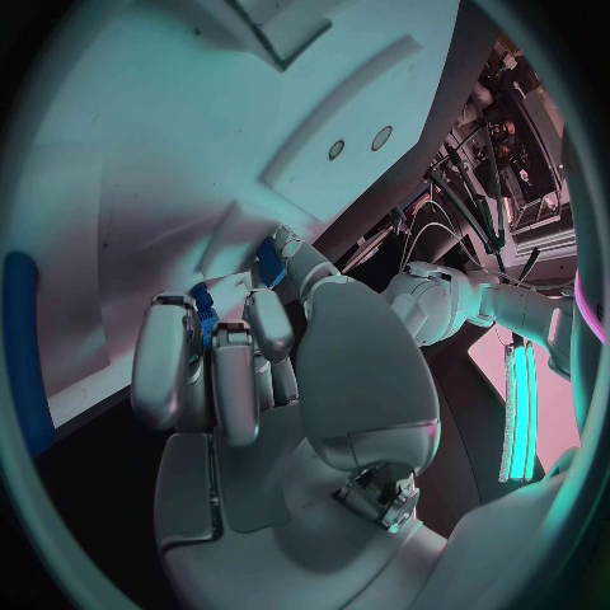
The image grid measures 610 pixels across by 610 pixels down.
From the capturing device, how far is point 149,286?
7.7 cm

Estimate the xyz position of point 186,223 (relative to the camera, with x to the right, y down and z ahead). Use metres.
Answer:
(-0.056, -0.032, 0.069)

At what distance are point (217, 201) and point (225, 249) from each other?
3.1 centimetres

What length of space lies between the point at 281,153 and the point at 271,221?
45 mm

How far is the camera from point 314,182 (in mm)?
105

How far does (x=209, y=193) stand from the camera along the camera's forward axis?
6.7 cm

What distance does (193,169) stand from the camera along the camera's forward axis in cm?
5.2

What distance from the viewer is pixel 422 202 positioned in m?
1.093

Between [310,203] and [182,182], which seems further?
[310,203]

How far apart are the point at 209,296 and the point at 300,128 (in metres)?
0.111

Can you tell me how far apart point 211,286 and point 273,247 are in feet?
0.206

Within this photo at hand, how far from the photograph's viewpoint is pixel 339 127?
73mm

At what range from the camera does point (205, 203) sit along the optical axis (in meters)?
0.070

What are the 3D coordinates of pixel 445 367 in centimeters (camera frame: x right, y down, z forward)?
(188.2, 65.5, 170.3)

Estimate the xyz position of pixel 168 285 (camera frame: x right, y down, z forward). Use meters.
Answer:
(-0.085, -0.010, 0.090)

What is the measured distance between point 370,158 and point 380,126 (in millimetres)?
34

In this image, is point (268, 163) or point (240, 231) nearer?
point (268, 163)

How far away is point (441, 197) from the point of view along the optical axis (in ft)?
3.354

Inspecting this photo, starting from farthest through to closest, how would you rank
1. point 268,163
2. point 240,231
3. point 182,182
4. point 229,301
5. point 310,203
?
point 229,301 > point 310,203 > point 240,231 > point 268,163 > point 182,182

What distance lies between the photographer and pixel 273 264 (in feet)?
0.409

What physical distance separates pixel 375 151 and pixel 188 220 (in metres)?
0.145

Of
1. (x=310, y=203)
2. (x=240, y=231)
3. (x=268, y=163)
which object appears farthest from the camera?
(x=310, y=203)

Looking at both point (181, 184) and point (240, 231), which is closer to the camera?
point (181, 184)
